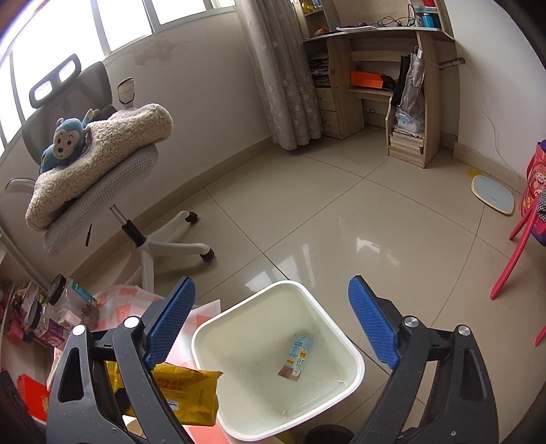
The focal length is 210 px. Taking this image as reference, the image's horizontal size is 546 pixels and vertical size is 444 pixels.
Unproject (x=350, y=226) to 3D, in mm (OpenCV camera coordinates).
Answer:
(293, 13, 758)

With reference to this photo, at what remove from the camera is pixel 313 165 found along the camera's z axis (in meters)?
1.137

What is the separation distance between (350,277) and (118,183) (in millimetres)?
719

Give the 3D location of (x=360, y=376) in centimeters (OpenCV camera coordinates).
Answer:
(11.3, 19.9, 20.2)

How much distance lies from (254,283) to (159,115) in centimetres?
60.6

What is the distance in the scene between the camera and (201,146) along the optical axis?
119.9cm

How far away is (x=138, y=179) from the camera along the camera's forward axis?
0.479 meters

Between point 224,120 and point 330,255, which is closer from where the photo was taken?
point 330,255

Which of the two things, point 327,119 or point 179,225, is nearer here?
point 179,225

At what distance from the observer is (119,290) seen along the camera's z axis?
1.550 ft

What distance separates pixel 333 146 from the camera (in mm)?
1244

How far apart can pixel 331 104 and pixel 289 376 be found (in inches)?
54.12

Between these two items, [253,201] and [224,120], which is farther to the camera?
[224,120]

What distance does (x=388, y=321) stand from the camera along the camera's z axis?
70 mm

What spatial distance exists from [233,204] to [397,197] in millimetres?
784

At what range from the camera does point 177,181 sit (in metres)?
1.217

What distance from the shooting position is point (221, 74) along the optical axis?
1029mm

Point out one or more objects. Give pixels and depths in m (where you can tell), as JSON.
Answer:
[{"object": "small light-blue packet", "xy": [297, 357], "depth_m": 0.444}, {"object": "bin", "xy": [355, 355], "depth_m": 0.227}, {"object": "floor scale", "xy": [493, 195]}]
